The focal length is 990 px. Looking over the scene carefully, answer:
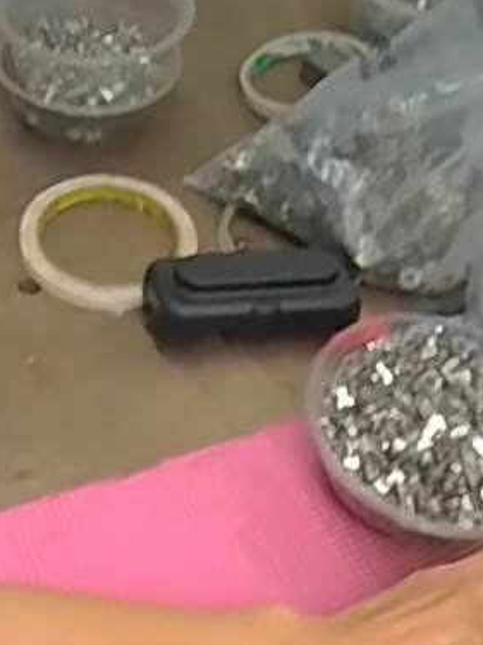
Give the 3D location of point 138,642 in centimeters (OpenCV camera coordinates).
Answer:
(-3.4, 10.6, 32.2)

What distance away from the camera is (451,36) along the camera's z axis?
594 millimetres

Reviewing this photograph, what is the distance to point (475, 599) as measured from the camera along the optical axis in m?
0.353

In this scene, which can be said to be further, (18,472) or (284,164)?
(284,164)

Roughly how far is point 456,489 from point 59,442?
0.597 feet

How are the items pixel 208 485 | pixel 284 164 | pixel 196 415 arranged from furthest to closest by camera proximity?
pixel 284 164 → pixel 196 415 → pixel 208 485

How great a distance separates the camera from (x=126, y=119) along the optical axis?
591 mm

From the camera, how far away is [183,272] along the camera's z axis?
51.0cm

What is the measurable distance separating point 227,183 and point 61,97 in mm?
110

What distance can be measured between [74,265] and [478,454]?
24.9cm

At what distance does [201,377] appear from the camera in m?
0.510

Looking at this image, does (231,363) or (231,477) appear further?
(231,363)

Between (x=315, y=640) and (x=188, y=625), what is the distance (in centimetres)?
4.5

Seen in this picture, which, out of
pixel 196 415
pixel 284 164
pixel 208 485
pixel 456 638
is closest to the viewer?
pixel 456 638

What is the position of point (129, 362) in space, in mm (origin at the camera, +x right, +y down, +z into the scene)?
(-58, 21, 509)

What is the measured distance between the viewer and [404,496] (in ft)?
1.383

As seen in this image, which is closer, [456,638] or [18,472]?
[456,638]

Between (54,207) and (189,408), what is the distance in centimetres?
15.2

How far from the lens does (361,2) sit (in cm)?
68.5

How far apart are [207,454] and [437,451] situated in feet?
0.337

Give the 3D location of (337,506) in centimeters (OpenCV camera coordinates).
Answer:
(4.2, 8.1, 44.2)

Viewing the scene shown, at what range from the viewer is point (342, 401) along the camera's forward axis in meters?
0.450

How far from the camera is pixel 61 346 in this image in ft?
1.656
